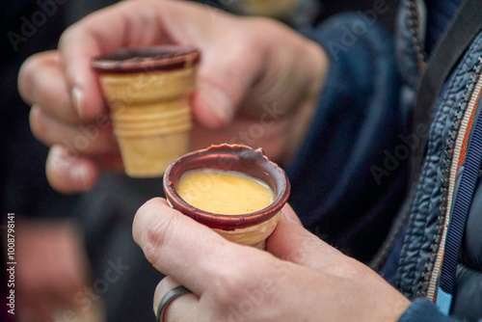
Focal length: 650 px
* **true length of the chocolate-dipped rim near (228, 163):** 0.05 meters.
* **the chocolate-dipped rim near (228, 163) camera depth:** 0.26 meters.
